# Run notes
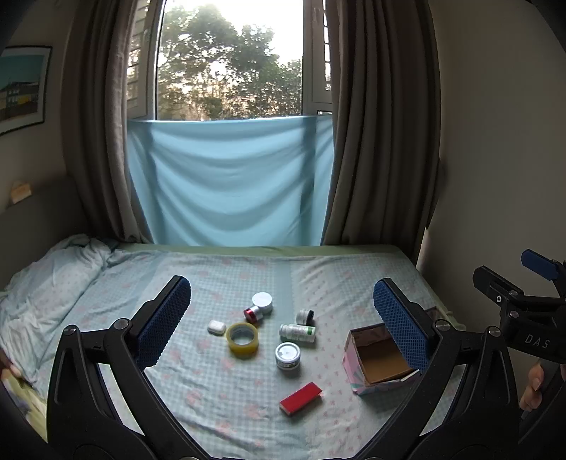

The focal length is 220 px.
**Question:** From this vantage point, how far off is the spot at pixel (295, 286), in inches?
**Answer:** 34.4

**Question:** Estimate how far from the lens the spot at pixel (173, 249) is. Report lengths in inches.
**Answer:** 43.3

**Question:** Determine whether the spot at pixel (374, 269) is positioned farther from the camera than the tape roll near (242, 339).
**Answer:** Yes.

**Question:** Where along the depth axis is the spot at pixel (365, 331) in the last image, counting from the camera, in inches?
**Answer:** 20.3

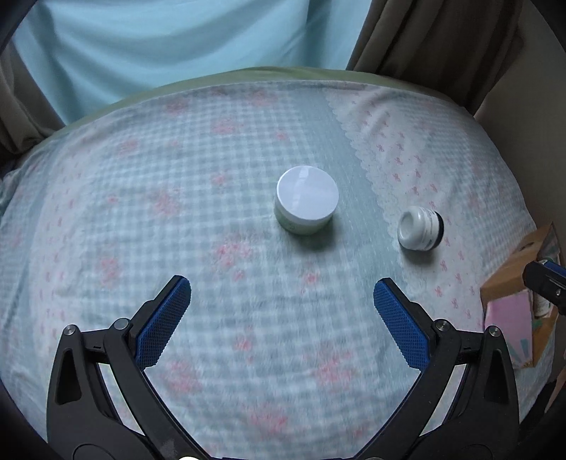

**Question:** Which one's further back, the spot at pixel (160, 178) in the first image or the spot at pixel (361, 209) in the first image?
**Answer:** spot at pixel (160, 178) in the first image

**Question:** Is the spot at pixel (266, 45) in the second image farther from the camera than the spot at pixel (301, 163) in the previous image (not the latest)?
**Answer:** No.

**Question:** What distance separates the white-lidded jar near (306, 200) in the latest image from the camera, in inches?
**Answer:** 8.9

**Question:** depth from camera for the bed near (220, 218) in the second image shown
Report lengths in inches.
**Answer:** 9.8

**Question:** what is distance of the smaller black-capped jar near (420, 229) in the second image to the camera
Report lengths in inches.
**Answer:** 8.5

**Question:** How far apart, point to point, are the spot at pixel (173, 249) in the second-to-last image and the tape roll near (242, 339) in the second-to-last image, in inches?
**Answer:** 28.1

